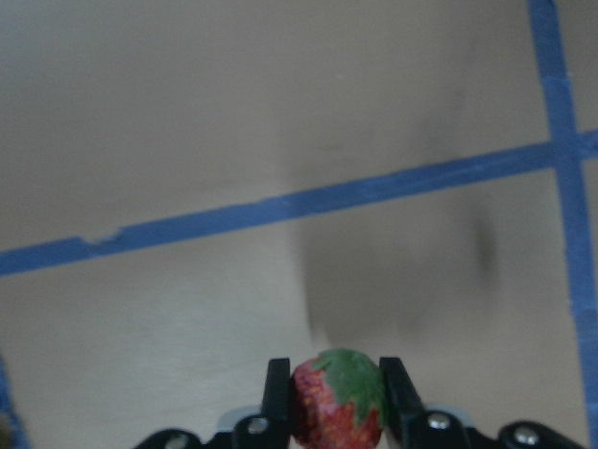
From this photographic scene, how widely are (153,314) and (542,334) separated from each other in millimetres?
157

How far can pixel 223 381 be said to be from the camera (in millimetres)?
186

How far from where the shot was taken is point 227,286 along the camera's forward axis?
0.181 metres

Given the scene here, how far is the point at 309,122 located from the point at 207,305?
0.275ft

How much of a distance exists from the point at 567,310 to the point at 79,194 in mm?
199

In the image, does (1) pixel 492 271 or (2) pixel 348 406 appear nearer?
(2) pixel 348 406

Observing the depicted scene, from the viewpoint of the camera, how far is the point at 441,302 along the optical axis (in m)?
0.177

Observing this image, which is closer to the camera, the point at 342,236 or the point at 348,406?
the point at 348,406

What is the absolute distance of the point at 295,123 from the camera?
0.171m

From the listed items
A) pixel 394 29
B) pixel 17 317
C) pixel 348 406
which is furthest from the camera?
pixel 17 317

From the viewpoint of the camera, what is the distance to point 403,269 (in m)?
0.176

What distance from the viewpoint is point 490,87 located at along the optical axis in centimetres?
16.5

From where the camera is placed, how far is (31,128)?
177 millimetres

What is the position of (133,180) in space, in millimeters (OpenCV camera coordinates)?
(-65, -18, 177)

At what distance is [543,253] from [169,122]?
0.505ft

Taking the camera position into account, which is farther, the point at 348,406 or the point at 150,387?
the point at 150,387

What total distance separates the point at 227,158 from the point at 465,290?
107 mm

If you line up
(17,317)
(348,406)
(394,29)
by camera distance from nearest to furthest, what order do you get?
(348,406), (394,29), (17,317)

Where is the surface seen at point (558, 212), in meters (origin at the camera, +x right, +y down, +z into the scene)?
(0.099, -0.004, 0.170)

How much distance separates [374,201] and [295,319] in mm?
57

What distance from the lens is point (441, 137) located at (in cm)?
16.9

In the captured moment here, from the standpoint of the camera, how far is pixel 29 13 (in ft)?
0.560

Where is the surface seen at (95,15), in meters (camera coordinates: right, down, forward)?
(-0.077, -0.079, 0.169)
